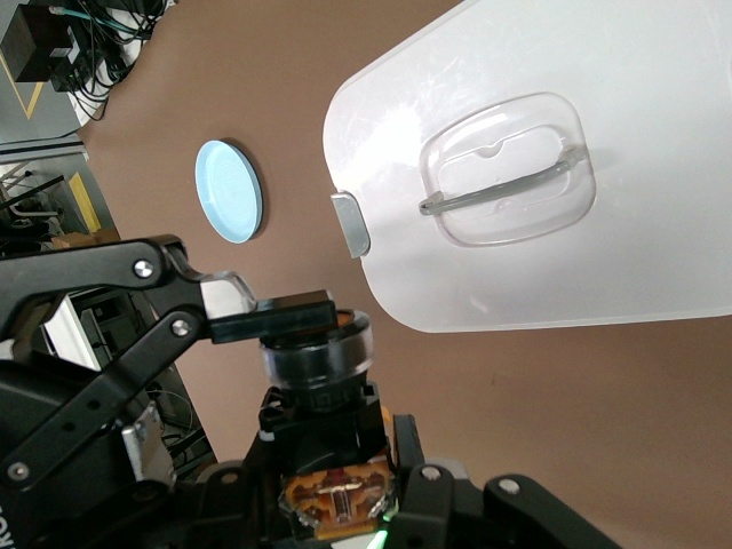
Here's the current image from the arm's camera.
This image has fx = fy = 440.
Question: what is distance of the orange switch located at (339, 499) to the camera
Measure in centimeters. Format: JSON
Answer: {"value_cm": 13.3}

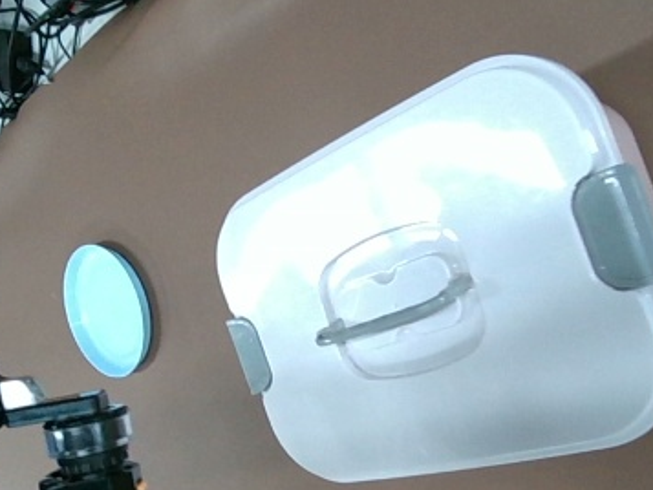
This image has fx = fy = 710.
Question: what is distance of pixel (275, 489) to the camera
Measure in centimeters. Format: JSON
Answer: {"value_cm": 82.7}

